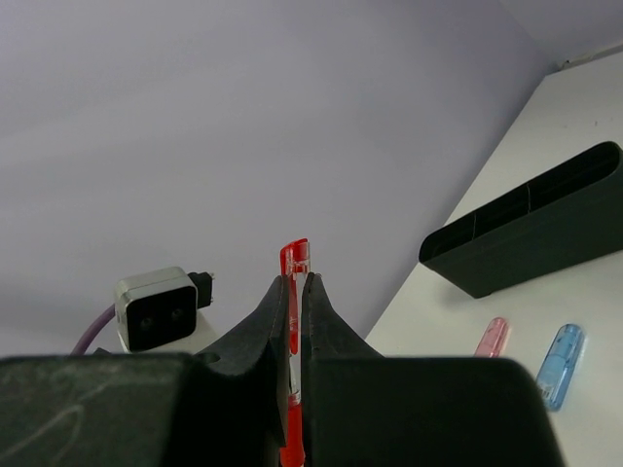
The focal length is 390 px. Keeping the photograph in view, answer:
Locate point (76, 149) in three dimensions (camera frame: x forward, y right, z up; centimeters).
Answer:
(56.6, -35.2, 12.9)

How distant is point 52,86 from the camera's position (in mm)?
547

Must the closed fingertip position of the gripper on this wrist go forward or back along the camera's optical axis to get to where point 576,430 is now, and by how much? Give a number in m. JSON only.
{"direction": "forward", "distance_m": 0.175}

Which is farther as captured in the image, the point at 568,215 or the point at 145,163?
the point at 145,163

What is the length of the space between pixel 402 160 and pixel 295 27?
11.19 inches

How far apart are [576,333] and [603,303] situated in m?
0.04

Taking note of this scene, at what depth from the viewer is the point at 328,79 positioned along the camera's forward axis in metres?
0.64

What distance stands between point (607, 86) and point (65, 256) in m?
0.84

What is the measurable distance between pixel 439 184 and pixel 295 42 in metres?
0.35

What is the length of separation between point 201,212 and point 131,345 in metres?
0.42

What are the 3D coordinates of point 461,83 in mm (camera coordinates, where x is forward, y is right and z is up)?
(692, 269, 278)

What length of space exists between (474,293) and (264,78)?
0.46 m

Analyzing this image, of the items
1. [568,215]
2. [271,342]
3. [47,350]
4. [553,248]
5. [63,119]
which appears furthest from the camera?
[47,350]

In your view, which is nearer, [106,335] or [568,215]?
[568,215]

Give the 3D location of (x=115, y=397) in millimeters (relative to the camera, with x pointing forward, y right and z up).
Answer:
(31, -16, -13)

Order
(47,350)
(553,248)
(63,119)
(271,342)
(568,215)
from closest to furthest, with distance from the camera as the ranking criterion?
(271,342) < (568,215) < (553,248) < (63,119) < (47,350)

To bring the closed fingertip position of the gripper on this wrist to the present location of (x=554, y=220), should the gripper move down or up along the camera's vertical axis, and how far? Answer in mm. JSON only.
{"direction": "up", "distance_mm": 35}

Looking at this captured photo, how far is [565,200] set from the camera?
0.36 meters

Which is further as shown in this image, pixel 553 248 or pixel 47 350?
pixel 47 350

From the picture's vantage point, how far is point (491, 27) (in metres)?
0.69

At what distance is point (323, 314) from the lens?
0.10 metres

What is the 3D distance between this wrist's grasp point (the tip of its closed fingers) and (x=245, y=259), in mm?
514

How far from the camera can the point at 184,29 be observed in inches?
22.83

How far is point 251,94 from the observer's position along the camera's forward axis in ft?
2.02

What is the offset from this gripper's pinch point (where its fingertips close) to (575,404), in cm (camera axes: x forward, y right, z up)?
(18.7, 23.8, -13.0)

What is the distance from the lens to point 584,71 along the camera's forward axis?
0.62m

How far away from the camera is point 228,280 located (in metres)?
0.65
